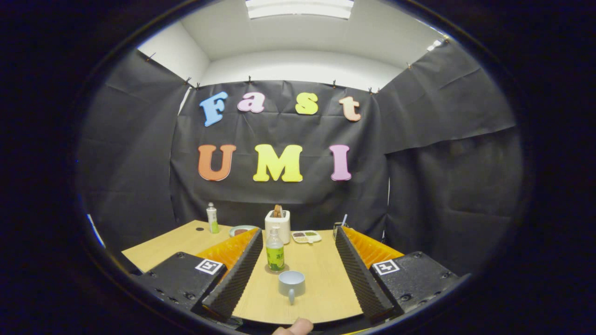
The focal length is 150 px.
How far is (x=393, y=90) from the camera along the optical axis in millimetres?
940

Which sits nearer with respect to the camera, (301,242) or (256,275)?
(256,275)

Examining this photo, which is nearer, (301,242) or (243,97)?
(301,242)

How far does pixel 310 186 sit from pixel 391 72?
6.683 feet

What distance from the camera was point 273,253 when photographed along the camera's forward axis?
0.423 metres

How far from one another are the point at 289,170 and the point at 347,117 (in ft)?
2.351

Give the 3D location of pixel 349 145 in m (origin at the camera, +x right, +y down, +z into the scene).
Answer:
(0.375, -0.228, 1.138)

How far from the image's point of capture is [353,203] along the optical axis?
3.630 feet

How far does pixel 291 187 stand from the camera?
1038 millimetres

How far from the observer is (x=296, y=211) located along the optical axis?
40.03 inches

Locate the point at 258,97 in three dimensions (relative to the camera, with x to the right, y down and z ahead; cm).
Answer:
(-36.9, -71.3, 108.7)

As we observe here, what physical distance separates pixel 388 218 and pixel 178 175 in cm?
175.9

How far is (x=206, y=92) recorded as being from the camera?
3.273 ft

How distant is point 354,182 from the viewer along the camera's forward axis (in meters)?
1.124

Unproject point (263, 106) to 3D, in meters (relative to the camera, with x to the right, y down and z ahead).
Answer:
(-0.313, -0.599, 1.090)

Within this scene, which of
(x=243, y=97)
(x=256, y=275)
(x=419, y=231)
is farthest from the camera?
(x=243, y=97)

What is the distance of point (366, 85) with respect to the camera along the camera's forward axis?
1258 millimetres

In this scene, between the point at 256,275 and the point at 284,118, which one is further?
the point at 284,118

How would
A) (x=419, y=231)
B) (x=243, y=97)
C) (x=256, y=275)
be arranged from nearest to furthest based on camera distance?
1. (x=256, y=275)
2. (x=419, y=231)
3. (x=243, y=97)

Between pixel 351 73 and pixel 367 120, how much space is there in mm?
726

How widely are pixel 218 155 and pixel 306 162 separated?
2.165 feet

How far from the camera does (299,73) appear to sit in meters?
1.173

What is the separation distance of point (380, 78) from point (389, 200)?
1.594 metres
